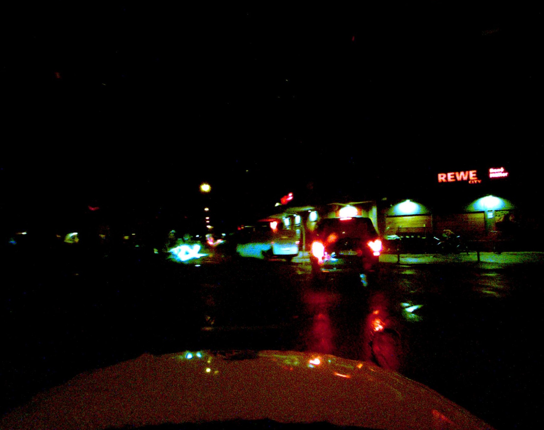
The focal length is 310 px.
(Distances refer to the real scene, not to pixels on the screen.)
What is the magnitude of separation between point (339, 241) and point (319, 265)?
2.93 feet

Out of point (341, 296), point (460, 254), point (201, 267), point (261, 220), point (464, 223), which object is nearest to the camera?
point (341, 296)

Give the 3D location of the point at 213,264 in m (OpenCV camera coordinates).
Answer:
(-2.87, 2.37, 14.71)

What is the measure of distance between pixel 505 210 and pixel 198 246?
28248 mm

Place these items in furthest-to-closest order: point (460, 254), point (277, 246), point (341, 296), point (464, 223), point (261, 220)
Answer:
1. point (261, 220)
2. point (464, 223)
3. point (460, 254)
4. point (277, 246)
5. point (341, 296)

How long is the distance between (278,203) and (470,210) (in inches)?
591

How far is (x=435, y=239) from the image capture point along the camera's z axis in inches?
815

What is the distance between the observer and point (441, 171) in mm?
21064

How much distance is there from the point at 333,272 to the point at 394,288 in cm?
159

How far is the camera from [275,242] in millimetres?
17047

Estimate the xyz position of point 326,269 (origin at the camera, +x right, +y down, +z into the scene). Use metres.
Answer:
(1.53, 1.55, 9.13)

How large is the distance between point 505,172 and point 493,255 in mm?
5979

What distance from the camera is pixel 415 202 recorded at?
21085 millimetres

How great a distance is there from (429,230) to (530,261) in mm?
6637

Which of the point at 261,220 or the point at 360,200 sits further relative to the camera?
the point at 261,220

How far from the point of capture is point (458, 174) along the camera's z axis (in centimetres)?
1887

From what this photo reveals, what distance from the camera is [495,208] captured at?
2016 cm

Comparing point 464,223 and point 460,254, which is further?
point 464,223

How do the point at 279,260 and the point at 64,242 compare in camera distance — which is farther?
the point at 64,242

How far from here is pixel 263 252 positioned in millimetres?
17575

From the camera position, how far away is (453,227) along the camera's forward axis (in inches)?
763

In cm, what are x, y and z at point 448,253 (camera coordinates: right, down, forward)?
(986, 222, 1900)

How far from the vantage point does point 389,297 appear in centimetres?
747
